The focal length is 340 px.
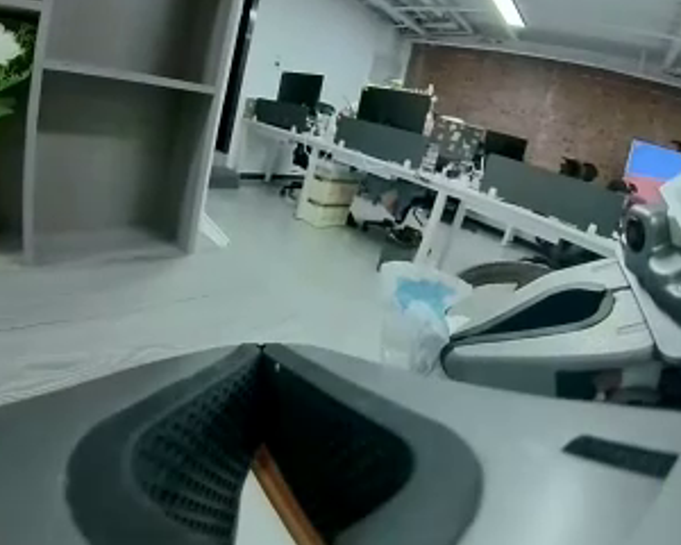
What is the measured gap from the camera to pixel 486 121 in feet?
14.836

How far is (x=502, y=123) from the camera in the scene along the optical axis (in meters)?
4.426

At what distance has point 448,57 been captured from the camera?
4.516 metres

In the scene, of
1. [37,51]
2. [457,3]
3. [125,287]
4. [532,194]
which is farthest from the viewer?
[457,3]

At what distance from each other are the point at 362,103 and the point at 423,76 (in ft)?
10.198

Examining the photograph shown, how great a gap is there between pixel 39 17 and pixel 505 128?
5.249 metres

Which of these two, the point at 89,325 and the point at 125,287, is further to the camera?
the point at 125,287

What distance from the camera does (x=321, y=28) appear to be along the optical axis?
3.329 meters

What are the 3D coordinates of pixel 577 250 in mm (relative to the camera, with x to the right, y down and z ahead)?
(1915, -90, 2648)

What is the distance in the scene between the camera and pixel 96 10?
1.004ft

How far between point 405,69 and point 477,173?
350.8cm

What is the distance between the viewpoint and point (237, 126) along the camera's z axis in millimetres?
3227

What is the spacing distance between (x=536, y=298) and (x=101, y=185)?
0.578 m

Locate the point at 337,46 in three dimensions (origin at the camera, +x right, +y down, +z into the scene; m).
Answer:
(0.065, -2.719, 3.620)

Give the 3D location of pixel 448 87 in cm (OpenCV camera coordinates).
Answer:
(172.2, -265.0, 465.8)

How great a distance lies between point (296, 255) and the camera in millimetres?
2394

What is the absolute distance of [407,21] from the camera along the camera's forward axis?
3937 mm

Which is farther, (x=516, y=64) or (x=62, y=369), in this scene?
(x=516, y=64)

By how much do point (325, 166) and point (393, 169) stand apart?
73.8 cm

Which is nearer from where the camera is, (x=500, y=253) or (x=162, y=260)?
(x=162, y=260)

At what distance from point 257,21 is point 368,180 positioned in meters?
2.009

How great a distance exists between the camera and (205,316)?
1.343 ft

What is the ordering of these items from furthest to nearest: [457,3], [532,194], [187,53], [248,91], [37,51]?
[457,3]
[248,91]
[532,194]
[187,53]
[37,51]
